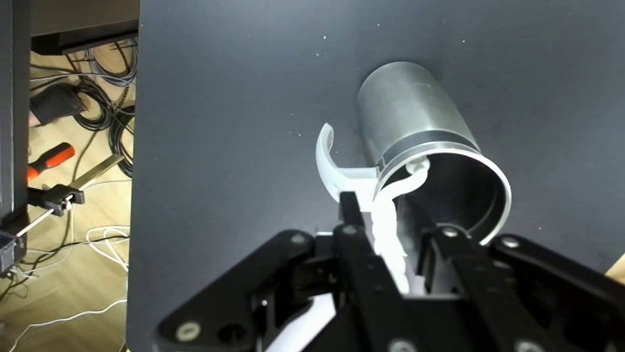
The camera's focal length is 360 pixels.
Straight-line distance, the spot at (x=472, y=252) to the spot at (x=120, y=213), in inches? Leave out the unit. -> 65.6
distance the spot at (x=200, y=106) and the spot at (x=136, y=302)
[inches] Leave out the unit. -> 15.9
Depth to the spot at (x=120, y=213), please. [inches] Leave out the unit. -> 60.1
How far away does the spot at (x=197, y=98) sit from the point where this was shot, in inches? Leave out the unit. -> 17.7
How far is the spot at (x=40, y=328) located from the spot at (x=301, y=228), in inches? Leave out the unit. -> 84.7
Relative to the camera, is the spot at (x=472, y=252) nearer than the spot at (x=136, y=302)? Reply YES or NO. -> YES.
What is the depth value of the spot at (x=301, y=228), in inches? Leave out the unit. -> 20.9
Verify: the spot at (x=40, y=328) has smaller depth from the camera than the spot at (x=200, y=106). Reply YES or NO. -> NO.
